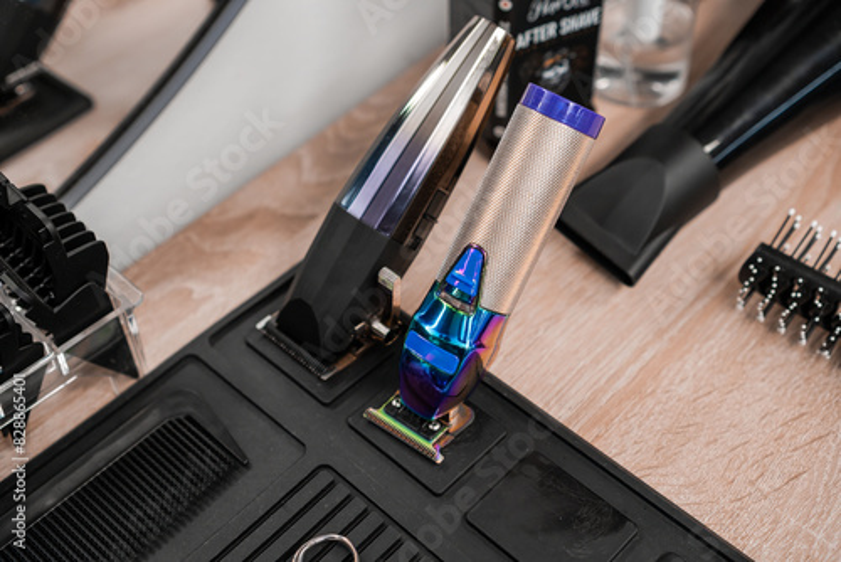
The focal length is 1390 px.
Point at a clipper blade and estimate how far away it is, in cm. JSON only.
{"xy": [417, 426], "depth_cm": 56.8}
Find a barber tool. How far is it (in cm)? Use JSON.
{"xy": [486, 270], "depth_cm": 53.3}
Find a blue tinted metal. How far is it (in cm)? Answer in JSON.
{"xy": [562, 110], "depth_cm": 52.0}
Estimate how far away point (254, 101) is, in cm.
66.5
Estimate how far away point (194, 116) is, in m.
0.639
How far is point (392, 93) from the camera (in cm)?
72.8
